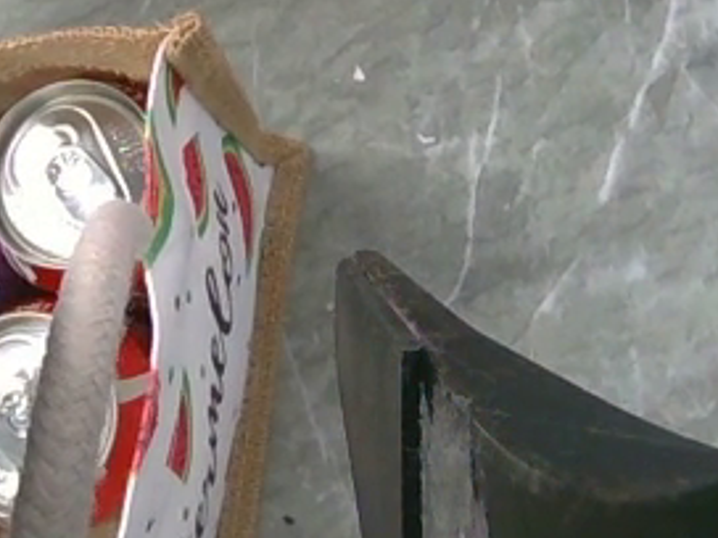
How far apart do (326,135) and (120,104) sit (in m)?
0.125

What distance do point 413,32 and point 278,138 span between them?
0.066m

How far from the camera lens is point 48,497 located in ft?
0.434

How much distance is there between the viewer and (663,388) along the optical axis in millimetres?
368

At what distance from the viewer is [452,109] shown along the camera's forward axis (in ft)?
1.273

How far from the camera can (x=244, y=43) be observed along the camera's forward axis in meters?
0.400

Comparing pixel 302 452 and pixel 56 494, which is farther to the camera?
pixel 302 452

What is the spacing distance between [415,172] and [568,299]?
0.069 metres

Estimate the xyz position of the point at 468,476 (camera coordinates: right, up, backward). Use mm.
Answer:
(9, -17, -91)

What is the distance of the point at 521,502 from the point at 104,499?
220 millimetres

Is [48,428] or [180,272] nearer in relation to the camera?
[48,428]

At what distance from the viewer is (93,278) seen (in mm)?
146

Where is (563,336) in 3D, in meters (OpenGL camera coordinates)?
(0.068, -0.022, -0.373)

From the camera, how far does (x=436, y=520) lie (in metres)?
0.102

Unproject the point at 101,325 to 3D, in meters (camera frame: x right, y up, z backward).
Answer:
(-0.035, -0.008, -0.142)

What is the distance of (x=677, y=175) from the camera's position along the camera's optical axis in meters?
0.376

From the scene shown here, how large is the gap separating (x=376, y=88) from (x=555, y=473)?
1.075 feet

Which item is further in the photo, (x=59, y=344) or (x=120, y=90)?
(x=120, y=90)

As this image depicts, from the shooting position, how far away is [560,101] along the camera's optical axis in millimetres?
384

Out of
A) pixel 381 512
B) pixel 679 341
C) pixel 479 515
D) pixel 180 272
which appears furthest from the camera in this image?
pixel 679 341

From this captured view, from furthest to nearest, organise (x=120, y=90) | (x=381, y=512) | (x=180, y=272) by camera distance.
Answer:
(x=120, y=90)
(x=180, y=272)
(x=381, y=512)

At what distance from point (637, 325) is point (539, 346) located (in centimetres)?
3.3

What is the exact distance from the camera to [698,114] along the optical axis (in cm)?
37.8
